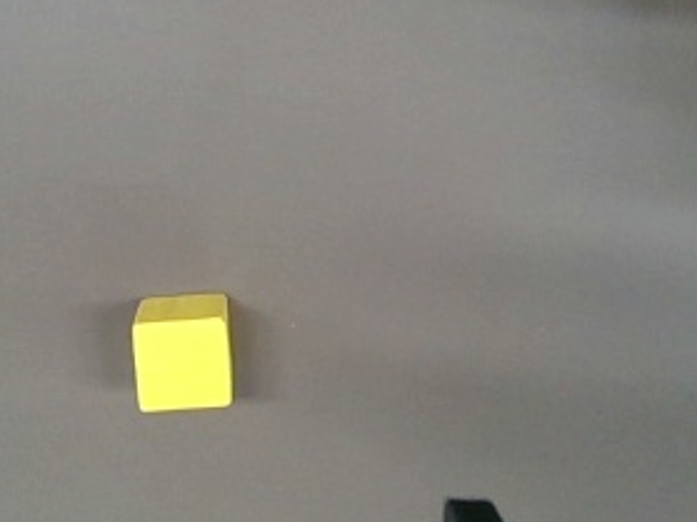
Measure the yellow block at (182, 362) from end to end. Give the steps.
Real size ≈ 6.1 cm
Edges: (178, 295), (185, 408)
Size in pixels = √((185 − 178)² + (408 − 295)²) = 113 px
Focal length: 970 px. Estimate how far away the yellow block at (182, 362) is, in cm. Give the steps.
Distance from the camera = focal length × real size / size in pixels = 970 × 6.1 / 113 = 52.4 cm
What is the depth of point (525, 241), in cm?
53.9
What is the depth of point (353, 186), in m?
0.538
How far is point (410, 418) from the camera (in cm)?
55.8
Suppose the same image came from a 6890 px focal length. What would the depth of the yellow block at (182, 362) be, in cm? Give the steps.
Distance from the camera = focal length × real size / size in pixels = 6890 × 6.1 / 113 = 371.9 cm
